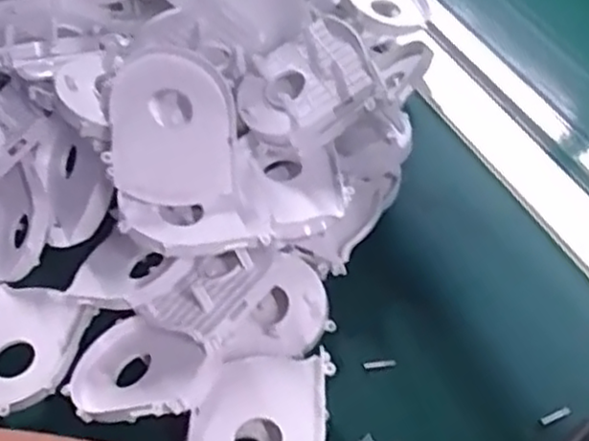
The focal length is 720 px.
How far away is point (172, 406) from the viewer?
345 millimetres

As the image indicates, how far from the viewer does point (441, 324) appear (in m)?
0.410

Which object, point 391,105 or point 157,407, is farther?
point 391,105

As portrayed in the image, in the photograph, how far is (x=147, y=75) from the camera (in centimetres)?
38.3

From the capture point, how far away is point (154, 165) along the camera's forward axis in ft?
1.264

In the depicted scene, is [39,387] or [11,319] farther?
[11,319]

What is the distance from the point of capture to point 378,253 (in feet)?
1.386

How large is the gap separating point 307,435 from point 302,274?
9.4 cm

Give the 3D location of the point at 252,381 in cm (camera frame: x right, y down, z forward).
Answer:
(-2.2, 8.4, 37.6)

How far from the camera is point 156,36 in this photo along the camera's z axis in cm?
41.3

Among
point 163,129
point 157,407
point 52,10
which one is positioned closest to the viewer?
point 157,407

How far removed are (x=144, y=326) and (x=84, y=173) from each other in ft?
0.320

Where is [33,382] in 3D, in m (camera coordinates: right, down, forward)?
(-0.139, 0.086, 0.385)

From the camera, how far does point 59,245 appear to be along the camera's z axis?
423mm

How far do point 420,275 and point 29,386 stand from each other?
224mm

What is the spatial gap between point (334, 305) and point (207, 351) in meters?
0.085

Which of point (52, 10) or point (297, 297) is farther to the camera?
point (52, 10)

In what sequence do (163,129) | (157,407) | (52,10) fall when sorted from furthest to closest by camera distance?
(52,10) → (163,129) → (157,407)

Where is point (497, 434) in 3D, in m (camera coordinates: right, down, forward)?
(0.108, 0.114, 0.379)

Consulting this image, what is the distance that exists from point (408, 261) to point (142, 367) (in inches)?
6.40

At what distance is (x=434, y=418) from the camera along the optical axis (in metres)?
0.392

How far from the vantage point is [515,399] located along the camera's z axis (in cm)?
38.5

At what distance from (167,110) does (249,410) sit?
167mm
